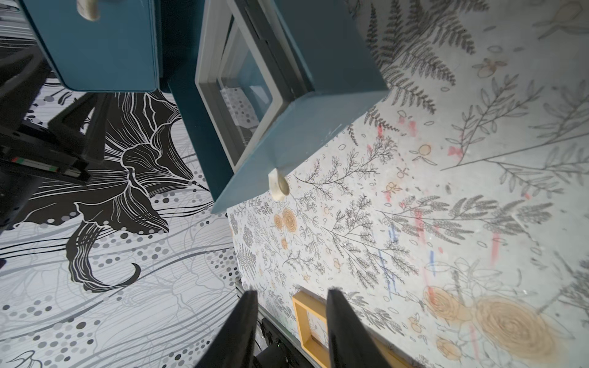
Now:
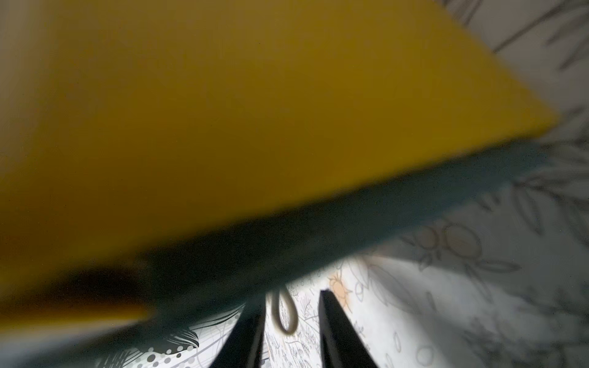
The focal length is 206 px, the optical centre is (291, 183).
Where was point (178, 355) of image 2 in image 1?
[148, 236]
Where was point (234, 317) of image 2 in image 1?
[200, 213]
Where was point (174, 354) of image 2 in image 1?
[145, 234]
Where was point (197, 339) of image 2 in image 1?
[166, 225]
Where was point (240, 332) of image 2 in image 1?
on the gripper
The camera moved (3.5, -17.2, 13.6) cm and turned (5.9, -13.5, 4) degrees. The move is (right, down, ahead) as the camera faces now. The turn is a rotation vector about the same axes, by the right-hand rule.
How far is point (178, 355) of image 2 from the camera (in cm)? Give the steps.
Match in image 1: (148, 236)
Lens distortion: small, but non-square pixels can throw off triangulation
Depth ≈ 51.4 cm
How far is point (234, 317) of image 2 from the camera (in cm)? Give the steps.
Match in image 1: (200, 213)
Lens distortion: small, but non-square pixels can throw off triangulation
Depth ≈ 57.4 cm
